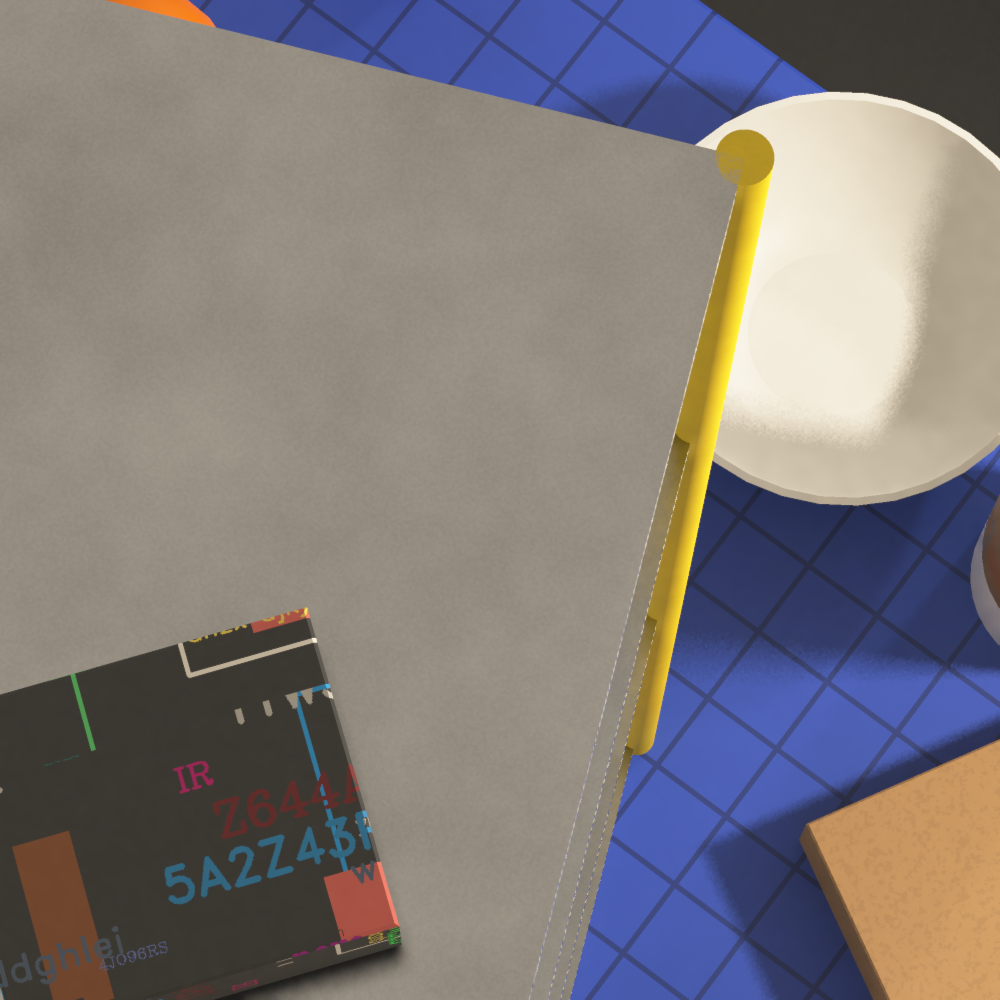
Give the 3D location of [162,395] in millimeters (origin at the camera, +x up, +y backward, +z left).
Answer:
(23, -941, 75)

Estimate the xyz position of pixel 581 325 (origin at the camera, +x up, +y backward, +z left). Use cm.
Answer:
(3.9, -94.5, -1.8)

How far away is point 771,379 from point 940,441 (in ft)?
0.236

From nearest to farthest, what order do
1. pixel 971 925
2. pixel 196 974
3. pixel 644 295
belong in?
pixel 196 974 → pixel 644 295 → pixel 971 925

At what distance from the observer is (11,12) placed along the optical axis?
3.158ft

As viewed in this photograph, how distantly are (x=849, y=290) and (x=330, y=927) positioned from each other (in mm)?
817

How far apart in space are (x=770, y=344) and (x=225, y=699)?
2.581 ft

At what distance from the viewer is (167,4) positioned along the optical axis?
1625mm

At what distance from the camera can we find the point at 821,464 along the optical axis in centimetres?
163.4

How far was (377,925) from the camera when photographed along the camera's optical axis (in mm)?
883

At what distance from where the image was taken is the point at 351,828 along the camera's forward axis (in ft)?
2.914

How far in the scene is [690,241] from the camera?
95.0 centimetres

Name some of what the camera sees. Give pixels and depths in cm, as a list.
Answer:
- bowl [866,304]: 166.2 cm

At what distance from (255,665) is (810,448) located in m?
0.767

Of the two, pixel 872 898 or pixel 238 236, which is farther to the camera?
pixel 872 898

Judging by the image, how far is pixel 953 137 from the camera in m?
1.627

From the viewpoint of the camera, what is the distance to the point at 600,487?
936 millimetres

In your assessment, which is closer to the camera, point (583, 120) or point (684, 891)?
point (583, 120)
